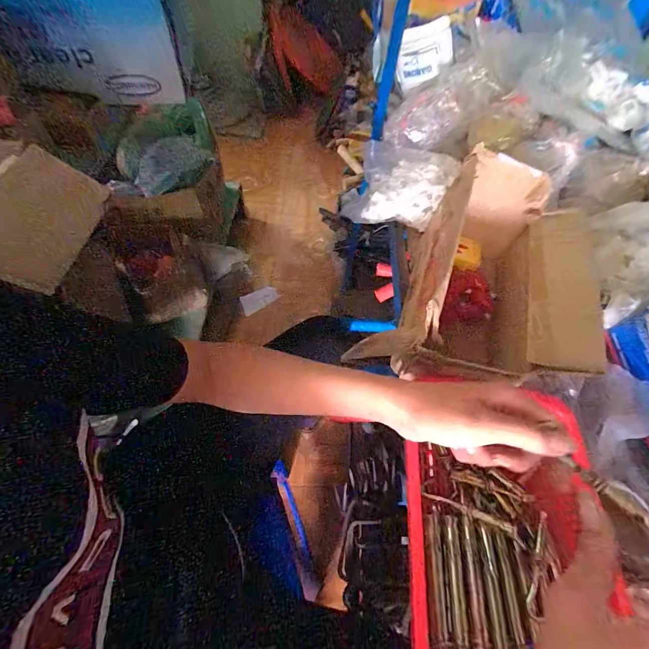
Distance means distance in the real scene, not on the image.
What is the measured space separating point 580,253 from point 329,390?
376 millimetres

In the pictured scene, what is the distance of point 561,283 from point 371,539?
0.67 meters

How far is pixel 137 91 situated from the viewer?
28.75 inches

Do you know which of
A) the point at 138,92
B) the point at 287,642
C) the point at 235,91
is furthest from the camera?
the point at 235,91

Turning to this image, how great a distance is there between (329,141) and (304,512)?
1.82 meters

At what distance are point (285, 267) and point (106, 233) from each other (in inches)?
33.32

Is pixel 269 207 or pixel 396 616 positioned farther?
pixel 269 207

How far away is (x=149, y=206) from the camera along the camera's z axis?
0.98 m

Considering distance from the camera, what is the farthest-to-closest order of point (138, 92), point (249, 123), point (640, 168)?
point (249, 123) → point (138, 92) → point (640, 168)

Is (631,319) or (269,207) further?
(269,207)

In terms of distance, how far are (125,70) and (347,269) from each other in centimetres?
89.1

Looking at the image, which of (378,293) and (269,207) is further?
(269,207)

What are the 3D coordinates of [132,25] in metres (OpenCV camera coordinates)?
(-0.368, -0.575, 0.636)

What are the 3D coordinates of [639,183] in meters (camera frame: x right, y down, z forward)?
(0.491, -0.220, 0.515)

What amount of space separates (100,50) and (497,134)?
2.490 feet

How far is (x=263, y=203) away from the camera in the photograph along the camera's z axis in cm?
163.6

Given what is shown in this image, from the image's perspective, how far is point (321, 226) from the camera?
1.58 m

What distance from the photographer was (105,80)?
0.70 m

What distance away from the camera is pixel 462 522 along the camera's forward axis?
33.9 centimetres

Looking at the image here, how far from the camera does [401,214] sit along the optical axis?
1.899 ft

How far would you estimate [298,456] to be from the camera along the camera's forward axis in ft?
3.62

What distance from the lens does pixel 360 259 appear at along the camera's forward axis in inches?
50.98

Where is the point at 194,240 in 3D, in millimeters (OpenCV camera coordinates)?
(-436, -280, 1104)
